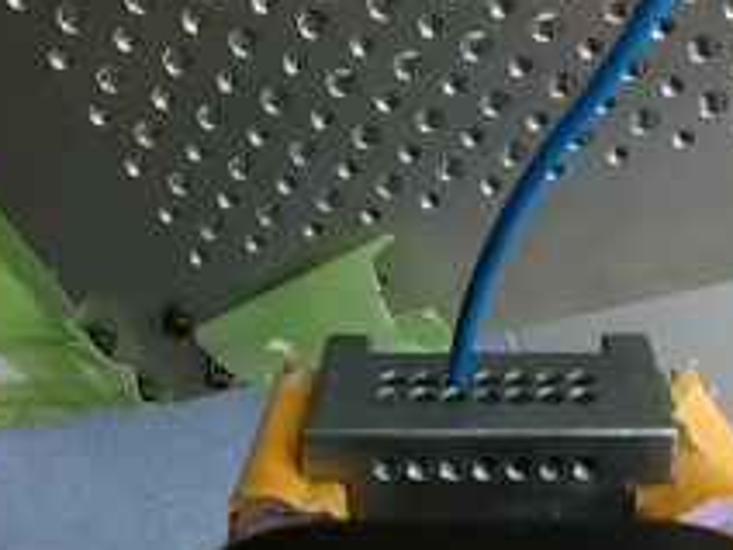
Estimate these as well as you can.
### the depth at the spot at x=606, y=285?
around 0.361 m

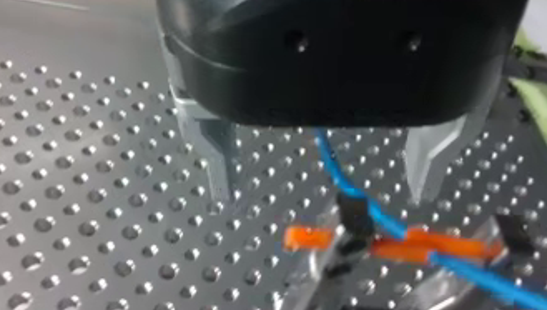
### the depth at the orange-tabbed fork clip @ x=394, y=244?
around 0.077 m

